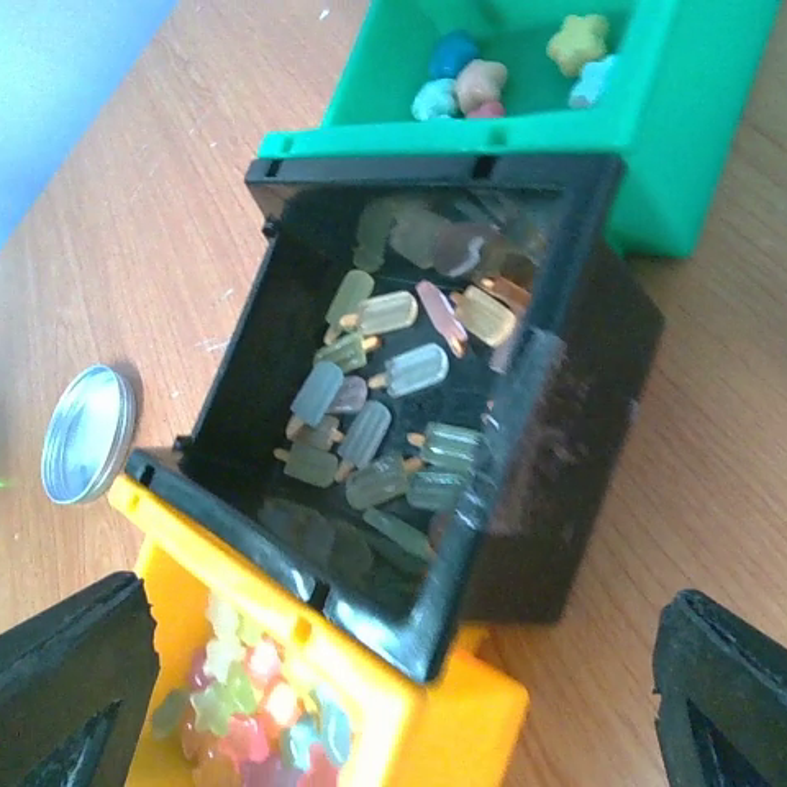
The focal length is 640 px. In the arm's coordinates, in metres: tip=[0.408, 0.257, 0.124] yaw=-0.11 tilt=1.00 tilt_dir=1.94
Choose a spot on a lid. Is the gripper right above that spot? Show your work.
Lid: at (94, 417)
Going straight down, the gripper lands at: (647, 640)
Gap right in the picture ≈ -0.323 m
Gap up in the picture ≈ 0.133 m
Picture right, in the arm's axes = (cos(yaw), sin(yaw)) = (cos(-0.11), sin(-0.11)) = (0.994, -0.110)
Picture up, in the arm's axes = (-sin(yaw), cos(yaw)) = (0.110, 0.994)
Move = gap right · picture right + gap up · picture up = -0.323 · (0.994, -0.110) + 0.133 · (0.110, 0.994) = (-0.306, 0.168) m
Goal = tip + move = (0.408, 0.257) + (-0.306, 0.168) = (0.102, 0.425) m
Distance to move = √((-0.306)² + 0.168²) = 0.349 m
Lined up (within 0.02 m)? 0.349 ≥ 0.02, so no
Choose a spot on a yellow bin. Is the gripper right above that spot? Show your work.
Yellow bin: at (446, 730)
Going straight down, the gripper lands at: (647, 640)
Gap right in the picture ≈ -0.038 m
Gap up in the picture ≈ -0.022 m
Picture right, in the arm's axes = (cos(yaw), sin(yaw)) = (cos(-0.11), sin(-0.11)) = (0.994, -0.110)
Picture up, in the arm's axes = (-sin(yaw), cos(yaw)) = (0.110, 0.994)
Move = gap right · picture right + gap up · picture up = -0.038 · (0.994, -0.110) + (-0.022) · (0.110, 0.994) = (-0.040, -0.018) m
Goal = tip + move = (0.408, 0.257) + (-0.040, -0.018) = (0.368, 0.239) m
Distance to move = √((-0.040)² + (-0.018)²) = 0.044 m
Lined up (within 0.02 m)? 0.044 ≥ 0.02, so no
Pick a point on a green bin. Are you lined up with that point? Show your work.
Green bin: at (669, 107)
Going straight down, the gripper lands at: (647, 640)
Gap right in the picture ≈ 0.040 m
Gap up in the picture ≈ 0.126 m
Picture right, in the arm's axes = (cos(yaw), sin(yaw)) = (cos(-0.11), sin(-0.11)) = (0.994, -0.110)
Picture up, in the arm's axes = (-sin(yaw), cos(yaw)) = (0.110, 0.994)
Move = gap right · picture right + gap up · picture up = 0.040 · (0.994, -0.110) + 0.126 · (0.110, 0.994) = (0.054, 0.121) m
Goal = tip + move = (0.408, 0.257) + (0.054, 0.121) = (0.462, 0.378) m
Distance to move = √(0.054² + 0.121²) = 0.133 m
Lined up (within 0.02 m)? 0.133 ≥ 0.02, so no
